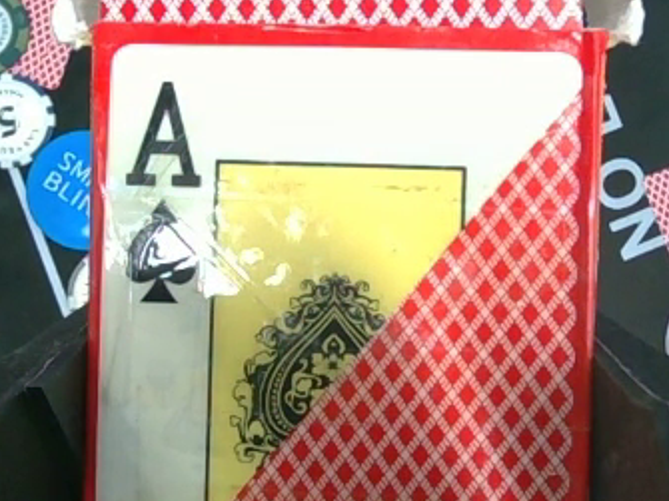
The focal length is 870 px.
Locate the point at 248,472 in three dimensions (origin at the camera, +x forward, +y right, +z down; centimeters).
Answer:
(10.9, -1.1, 2.7)

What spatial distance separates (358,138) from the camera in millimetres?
108

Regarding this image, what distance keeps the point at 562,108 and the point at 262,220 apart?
40mm

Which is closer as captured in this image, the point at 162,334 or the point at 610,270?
the point at 162,334

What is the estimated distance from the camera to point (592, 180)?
10.6 centimetres

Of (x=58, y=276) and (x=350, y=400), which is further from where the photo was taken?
(x=58, y=276)

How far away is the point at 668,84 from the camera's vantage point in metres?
0.37

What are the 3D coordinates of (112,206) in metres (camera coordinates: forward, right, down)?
(0.110, -0.028, -0.006)

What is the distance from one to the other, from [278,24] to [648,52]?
304 millimetres

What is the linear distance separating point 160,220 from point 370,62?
1.30 inches

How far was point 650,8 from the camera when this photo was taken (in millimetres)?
370

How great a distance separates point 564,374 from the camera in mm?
106

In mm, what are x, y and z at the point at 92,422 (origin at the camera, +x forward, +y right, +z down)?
(111, -30, 21)

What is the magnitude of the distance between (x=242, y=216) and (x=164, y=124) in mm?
15

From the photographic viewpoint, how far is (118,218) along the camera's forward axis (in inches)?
4.34

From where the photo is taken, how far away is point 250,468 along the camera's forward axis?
4.29 inches

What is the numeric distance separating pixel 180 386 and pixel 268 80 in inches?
1.57

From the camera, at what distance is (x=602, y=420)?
0.332ft

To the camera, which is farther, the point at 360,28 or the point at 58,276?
the point at 58,276

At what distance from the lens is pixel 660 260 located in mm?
372
